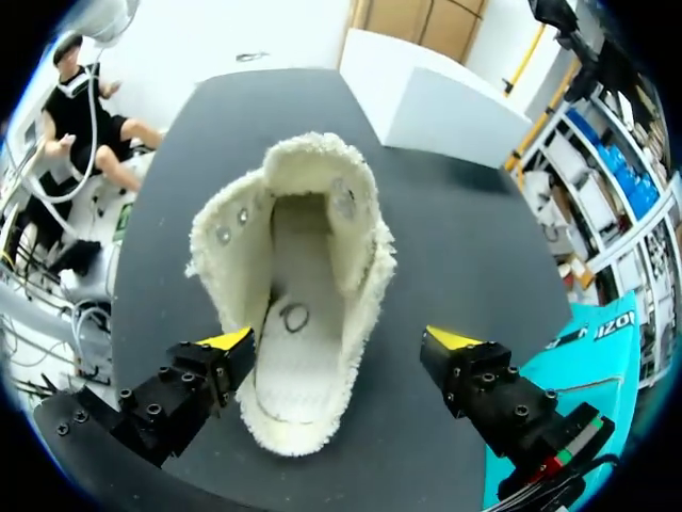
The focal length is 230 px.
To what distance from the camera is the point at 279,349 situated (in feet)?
0.507

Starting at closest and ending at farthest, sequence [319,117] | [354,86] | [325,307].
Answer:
[325,307] → [319,117] → [354,86]

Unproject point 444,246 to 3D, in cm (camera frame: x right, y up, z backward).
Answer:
(11.9, 0.7, -24.2)

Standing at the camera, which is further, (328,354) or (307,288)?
(307,288)

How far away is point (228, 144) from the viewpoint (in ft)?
0.853

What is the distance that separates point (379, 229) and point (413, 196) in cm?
19.3

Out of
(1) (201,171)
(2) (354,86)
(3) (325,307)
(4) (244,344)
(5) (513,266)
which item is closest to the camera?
(4) (244,344)

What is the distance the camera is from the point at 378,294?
0.102m

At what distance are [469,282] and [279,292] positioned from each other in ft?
0.661

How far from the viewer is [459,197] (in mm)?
293

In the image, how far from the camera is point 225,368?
0.073 m

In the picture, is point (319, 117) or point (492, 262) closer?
point (492, 262)

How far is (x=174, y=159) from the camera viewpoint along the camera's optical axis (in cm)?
23.3

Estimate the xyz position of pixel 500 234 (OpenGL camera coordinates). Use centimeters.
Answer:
(23.9, 2.8, -27.9)

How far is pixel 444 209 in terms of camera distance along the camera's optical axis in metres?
0.272

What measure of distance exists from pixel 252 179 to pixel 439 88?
277 millimetres

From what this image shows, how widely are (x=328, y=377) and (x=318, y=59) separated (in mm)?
1482

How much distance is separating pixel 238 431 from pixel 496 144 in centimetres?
54.5

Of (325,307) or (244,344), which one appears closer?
(244,344)

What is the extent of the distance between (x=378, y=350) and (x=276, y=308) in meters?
0.091

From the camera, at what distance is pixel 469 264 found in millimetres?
238

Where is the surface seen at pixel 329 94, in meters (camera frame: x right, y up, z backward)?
(-0.024, 0.322, -0.379)

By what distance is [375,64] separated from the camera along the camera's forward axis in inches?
11.00
